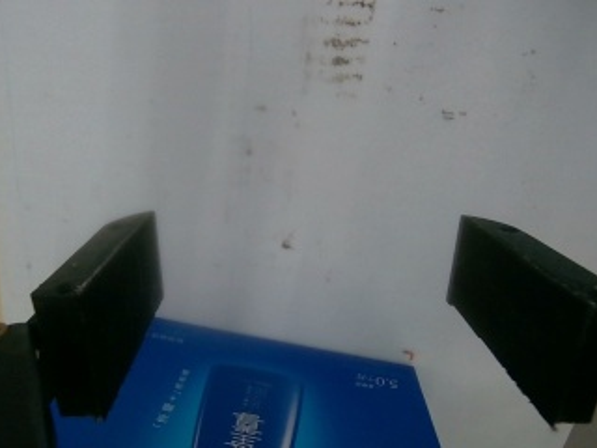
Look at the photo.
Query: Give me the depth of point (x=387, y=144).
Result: 28.5cm
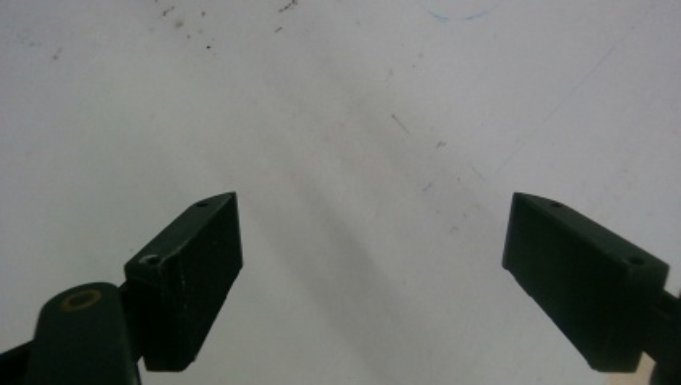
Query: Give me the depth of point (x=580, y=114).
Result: 21.0cm
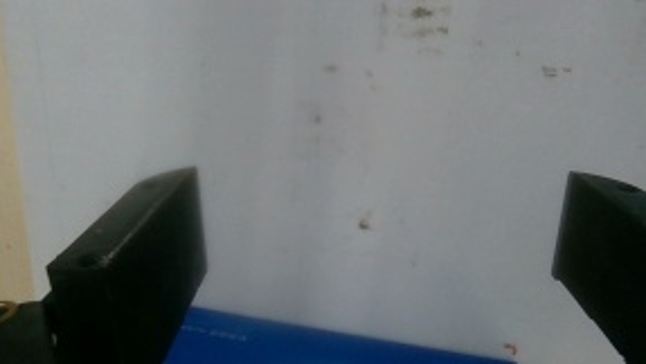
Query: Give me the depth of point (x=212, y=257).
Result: 34.3cm
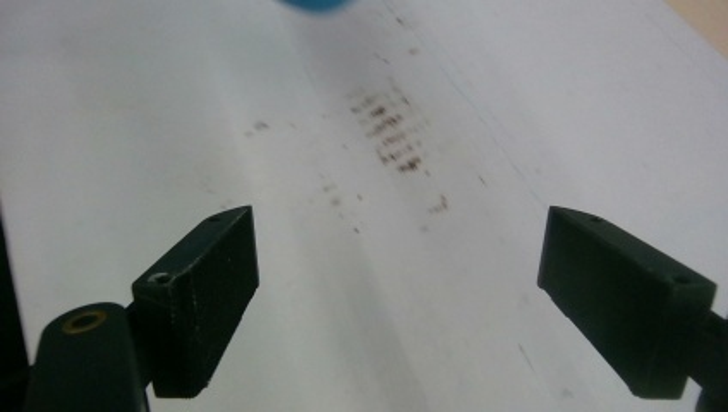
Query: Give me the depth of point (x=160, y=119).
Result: 25.0cm
